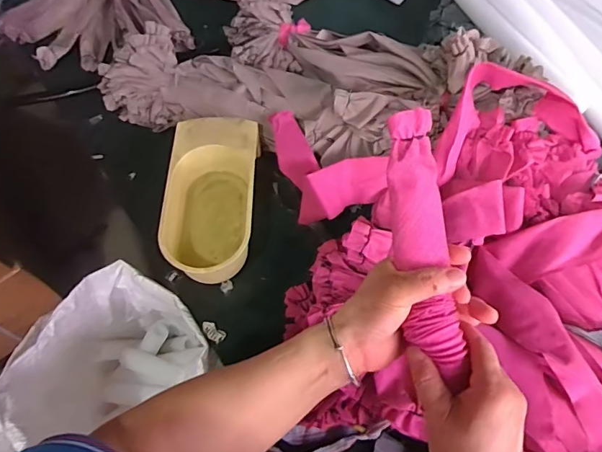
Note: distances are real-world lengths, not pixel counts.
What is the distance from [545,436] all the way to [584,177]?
379 mm

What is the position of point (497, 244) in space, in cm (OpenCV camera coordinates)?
(27.6, 2.5, 64.7)

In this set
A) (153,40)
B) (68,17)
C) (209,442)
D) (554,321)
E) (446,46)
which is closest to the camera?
(209,442)

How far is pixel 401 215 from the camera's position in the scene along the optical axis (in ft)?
1.274

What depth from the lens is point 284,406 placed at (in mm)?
373

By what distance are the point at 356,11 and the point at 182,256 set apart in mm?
676

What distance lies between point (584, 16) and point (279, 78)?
21.05 inches

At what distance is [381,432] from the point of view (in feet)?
2.061

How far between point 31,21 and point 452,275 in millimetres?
972

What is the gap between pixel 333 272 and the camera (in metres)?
0.667

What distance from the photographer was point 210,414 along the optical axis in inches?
14.08

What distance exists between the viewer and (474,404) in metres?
0.338

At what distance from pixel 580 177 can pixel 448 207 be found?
0.660 feet

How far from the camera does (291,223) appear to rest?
2.664 feet

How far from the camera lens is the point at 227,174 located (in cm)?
81.2

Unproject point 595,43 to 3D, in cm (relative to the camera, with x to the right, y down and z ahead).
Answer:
(49.3, -30.5, 76.9)

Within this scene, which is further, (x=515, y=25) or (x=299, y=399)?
(x=515, y=25)

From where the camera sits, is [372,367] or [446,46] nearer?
[372,367]

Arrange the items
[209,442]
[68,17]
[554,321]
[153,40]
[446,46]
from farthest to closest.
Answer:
[68,17] → [153,40] → [446,46] → [554,321] → [209,442]

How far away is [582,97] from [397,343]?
1.924 feet

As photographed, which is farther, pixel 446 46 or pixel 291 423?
pixel 446 46

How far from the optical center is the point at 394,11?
3.369ft

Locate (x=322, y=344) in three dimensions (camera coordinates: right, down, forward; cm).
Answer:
(1.8, 9.8, 38.2)
